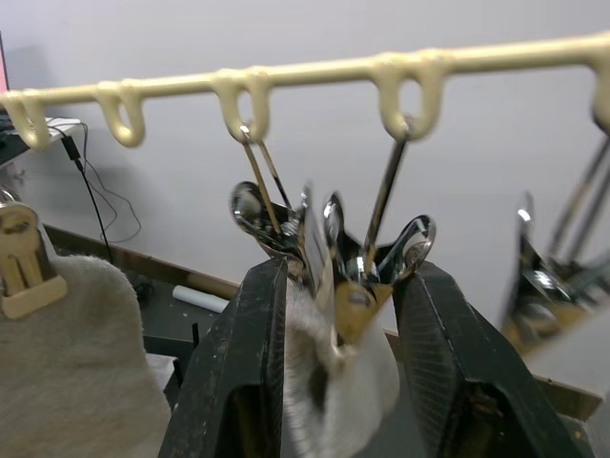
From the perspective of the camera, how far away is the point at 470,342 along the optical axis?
67 mm

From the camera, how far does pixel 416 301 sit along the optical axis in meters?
0.084

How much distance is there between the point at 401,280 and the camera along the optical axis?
3.55 inches

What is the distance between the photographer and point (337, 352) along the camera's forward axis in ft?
0.354

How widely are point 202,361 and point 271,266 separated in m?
0.029

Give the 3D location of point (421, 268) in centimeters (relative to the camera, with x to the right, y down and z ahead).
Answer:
(2.7, 0.9, 8.6)

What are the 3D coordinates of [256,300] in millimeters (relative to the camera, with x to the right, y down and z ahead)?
(-10, 15, 76)

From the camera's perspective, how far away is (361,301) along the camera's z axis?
9.6 centimetres

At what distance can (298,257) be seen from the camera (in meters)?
0.100

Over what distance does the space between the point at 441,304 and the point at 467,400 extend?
0.019 metres

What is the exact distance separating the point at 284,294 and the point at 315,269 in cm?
1.8

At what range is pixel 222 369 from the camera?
0.062m

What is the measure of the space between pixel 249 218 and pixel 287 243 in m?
0.014

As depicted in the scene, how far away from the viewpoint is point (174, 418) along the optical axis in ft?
0.190

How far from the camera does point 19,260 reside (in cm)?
12.6

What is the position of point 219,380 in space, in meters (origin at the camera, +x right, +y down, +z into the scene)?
(-0.014, 0.025, 0.061)
